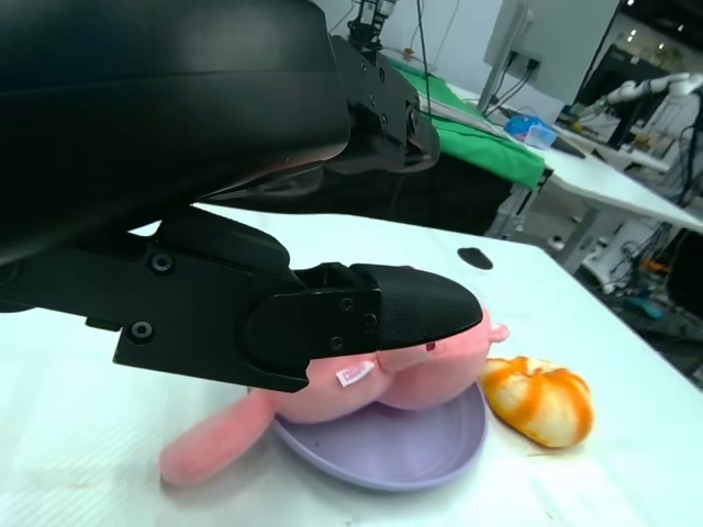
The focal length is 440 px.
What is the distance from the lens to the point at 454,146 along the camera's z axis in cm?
94.5

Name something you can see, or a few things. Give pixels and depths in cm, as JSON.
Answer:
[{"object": "doll", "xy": [328, 401], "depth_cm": 26.6}, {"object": "plate", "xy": [406, 455], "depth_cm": 33.2}]

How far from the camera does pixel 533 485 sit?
0.353 metres

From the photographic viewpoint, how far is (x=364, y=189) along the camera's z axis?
3.195 feet

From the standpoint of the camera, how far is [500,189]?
1046 mm

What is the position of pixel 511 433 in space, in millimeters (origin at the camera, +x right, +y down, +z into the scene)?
(140, 155, 396)

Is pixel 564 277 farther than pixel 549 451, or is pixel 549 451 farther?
pixel 564 277

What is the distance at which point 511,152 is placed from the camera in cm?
98.7

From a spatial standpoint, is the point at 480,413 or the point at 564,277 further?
the point at 564,277

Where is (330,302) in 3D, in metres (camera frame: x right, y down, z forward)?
(-0.007, 0.010, 0.108)

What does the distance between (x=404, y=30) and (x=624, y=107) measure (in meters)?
1.386

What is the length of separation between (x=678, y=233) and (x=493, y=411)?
9.031ft

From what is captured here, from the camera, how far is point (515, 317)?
577 millimetres

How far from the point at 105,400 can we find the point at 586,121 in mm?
3010

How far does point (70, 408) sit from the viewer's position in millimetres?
280

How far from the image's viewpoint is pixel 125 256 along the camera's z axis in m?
0.082

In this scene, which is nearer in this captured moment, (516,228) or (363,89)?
(363,89)

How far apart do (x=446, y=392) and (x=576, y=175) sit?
1.127m
